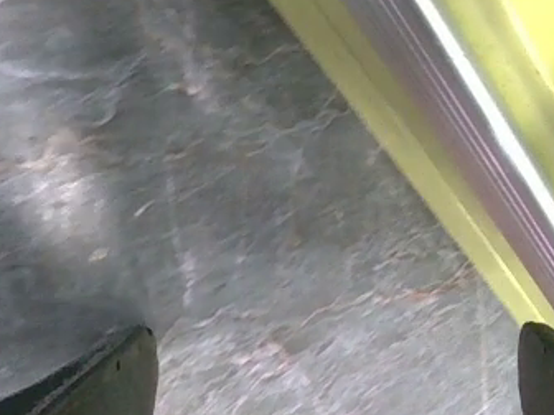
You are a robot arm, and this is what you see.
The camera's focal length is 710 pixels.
1. Tell me the distance from the viewpoint to the spot at <503, 51>.
The distance from the camera to the spot at <503, 51> is 10.2 centimeters.
2. Please report how much more distance separates the camera from the spot at <434, 386> than from the spot at <79, 119>.
The front-to-back separation from the spot at <79, 119> back to the spot at <434, 386> is 5.7 centimeters.
3. Determine whether the spot at <73, 396> is positioned farther from the camera than the spot at <60, 345>.
No
4. I need the actual distance from the spot at <190, 214> to the spot at <27, 328>, not the on-screen one.
The spot at <190, 214> and the spot at <27, 328> sit about 3.9 centimeters from each other.
5. Estimate depth: the spot at <190, 214>.
The spot at <190, 214> has a depth from the camera of 15.4 centimeters.
